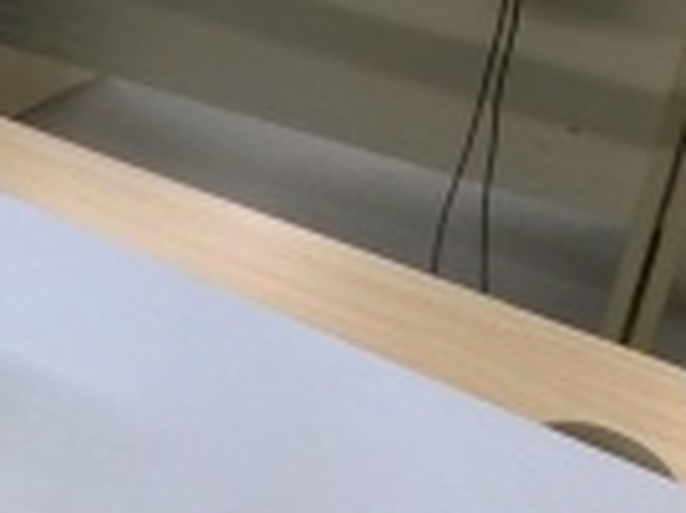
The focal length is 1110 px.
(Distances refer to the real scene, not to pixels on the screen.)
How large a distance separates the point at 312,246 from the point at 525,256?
1268 mm

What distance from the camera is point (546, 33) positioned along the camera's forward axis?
4.858 feet

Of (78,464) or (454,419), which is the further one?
(454,419)

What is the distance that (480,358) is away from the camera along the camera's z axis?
46.4 centimetres

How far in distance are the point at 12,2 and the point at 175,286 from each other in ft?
4.897

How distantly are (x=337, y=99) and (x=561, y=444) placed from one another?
126.9 cm

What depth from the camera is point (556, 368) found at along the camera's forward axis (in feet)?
1.531

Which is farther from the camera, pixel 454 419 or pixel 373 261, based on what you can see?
pixel 373 261

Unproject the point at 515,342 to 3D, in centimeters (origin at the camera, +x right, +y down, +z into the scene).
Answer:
(6.6, 3.4, 47.9)

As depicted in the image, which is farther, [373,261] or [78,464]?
[373,261]

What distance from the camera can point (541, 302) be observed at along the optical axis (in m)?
1.736

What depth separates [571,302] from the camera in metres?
1.743

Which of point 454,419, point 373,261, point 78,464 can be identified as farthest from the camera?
point 373,261

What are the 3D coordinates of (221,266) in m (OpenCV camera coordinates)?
(-0.054, 0.004, 0.489)

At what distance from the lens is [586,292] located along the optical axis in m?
1.753

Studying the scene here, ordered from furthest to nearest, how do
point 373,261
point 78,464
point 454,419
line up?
point 373,261 > point 454,419 > point 78,464

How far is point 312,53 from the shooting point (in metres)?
1.605

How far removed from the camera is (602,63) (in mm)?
1479

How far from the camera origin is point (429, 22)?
1525 mm

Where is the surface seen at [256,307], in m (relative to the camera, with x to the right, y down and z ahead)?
(-0.034, 0.019, 0.427)

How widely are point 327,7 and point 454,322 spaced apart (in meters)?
1.150

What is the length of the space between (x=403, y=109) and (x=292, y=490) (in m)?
1.279

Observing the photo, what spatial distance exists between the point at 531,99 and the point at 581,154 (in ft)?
0.318
